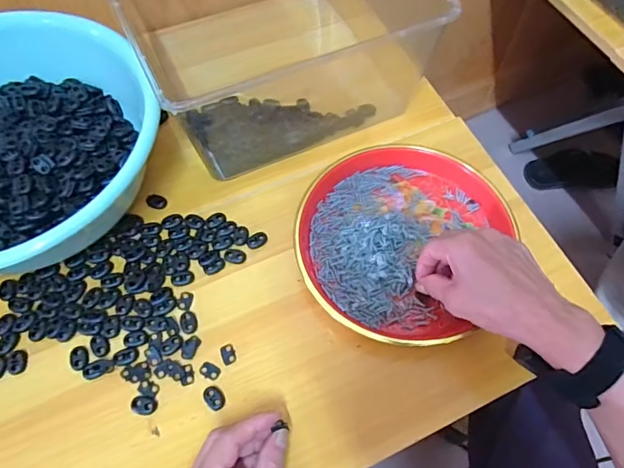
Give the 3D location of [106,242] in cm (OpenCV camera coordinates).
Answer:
(-20.3, 0.9, 48.5)

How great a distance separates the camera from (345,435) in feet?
1.322

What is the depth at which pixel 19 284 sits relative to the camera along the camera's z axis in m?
0.465

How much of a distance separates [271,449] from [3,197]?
1.126 ft

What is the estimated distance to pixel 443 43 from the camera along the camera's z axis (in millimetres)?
928

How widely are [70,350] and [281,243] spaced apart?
0.214 metres

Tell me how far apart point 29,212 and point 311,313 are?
28.5cm

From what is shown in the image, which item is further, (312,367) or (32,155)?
(32,155)

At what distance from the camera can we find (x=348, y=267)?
0.464 meters

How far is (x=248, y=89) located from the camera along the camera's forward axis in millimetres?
579

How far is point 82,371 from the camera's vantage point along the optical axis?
0.427 m

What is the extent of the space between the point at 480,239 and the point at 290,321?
190mm

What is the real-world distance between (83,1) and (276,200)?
0.316 m

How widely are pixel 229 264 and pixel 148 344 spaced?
103 millimetres

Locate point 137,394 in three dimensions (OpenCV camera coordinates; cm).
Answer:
(-15.1, 14.0, 42.1)

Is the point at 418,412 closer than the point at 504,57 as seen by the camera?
Yes

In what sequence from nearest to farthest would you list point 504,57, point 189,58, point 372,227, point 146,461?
point 146,461 → point 372,227 → point 189,58 → point 504,57

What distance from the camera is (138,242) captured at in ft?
1.589

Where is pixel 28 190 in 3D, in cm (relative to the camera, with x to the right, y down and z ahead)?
(-27.0, -4.1, 47.4)

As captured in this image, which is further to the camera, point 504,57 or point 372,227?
point 504,57

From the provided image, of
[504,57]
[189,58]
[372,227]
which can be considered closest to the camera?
[372,227]

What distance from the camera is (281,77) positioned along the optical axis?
586mm

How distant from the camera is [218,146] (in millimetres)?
479
